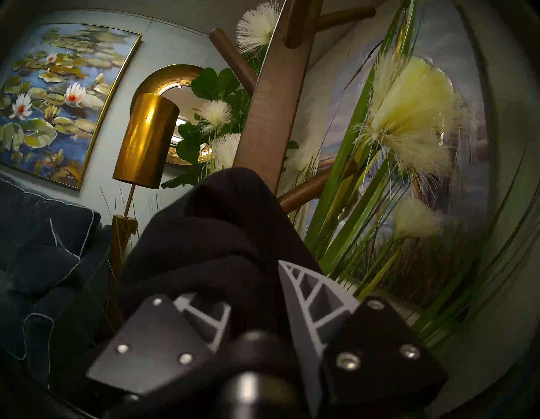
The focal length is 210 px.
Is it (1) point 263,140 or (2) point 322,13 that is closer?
(1) point 263,140

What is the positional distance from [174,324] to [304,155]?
1.204 meters

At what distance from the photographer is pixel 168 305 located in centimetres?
7.1

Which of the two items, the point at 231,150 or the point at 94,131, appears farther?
the point at 94,131

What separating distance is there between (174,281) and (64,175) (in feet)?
5.603

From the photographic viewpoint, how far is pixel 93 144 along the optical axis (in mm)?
1217

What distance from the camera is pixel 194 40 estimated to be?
1432 millimetres

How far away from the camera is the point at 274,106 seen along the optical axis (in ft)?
0.814

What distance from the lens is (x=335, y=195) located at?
0.856ft

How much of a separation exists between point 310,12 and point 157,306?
15.89 inches

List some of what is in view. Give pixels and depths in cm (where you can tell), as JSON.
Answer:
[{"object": "fabric", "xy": [218, 234]}, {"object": "brass lamp", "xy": [146, 140], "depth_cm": 86.6}, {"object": "peg", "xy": [303, 190], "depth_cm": 25.8}]

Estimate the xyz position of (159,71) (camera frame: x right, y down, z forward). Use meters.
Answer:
(-0.754, -0.967, 1.300)

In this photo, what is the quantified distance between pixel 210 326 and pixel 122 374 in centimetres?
3.0

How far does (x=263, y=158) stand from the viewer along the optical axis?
24.4 cm

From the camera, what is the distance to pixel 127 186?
1.324 meters

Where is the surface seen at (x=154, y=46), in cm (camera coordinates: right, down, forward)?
(-85.0, -122.2, 132.7)

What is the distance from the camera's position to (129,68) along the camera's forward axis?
1.275m

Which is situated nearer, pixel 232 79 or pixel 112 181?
pixel 232 79
